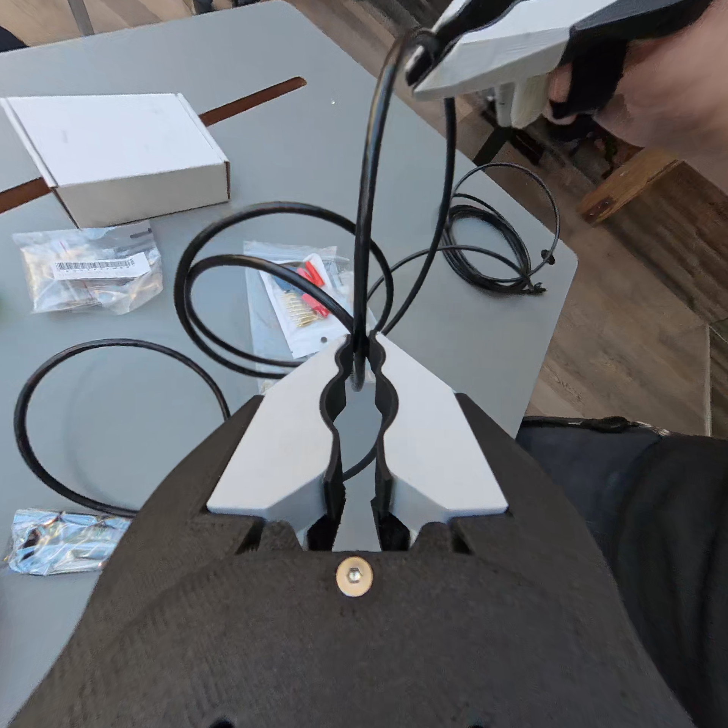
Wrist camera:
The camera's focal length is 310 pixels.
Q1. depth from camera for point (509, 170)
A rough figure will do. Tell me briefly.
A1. Around 84 in.

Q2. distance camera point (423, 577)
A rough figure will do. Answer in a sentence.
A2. The depth is 2 in.

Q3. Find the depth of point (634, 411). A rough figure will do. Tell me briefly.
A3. Roughly 68 in from the viewpoint.

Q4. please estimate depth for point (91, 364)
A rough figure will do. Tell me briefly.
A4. Maybe 11 in.

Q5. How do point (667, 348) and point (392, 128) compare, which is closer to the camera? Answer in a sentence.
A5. It looks like point (392, 128) is nearer.

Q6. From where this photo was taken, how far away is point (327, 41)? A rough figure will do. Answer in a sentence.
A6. Point (327, 41) sits about 23 in away.

